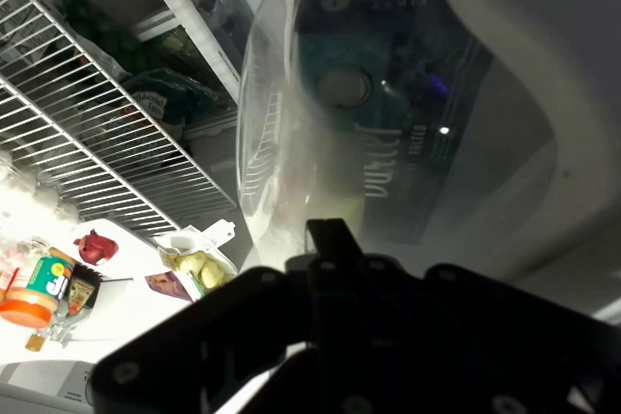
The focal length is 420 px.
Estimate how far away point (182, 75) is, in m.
1.022
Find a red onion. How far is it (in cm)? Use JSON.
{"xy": [96, 247], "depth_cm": 83.6}
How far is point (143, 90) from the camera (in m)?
1.037
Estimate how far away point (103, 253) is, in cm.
84.5
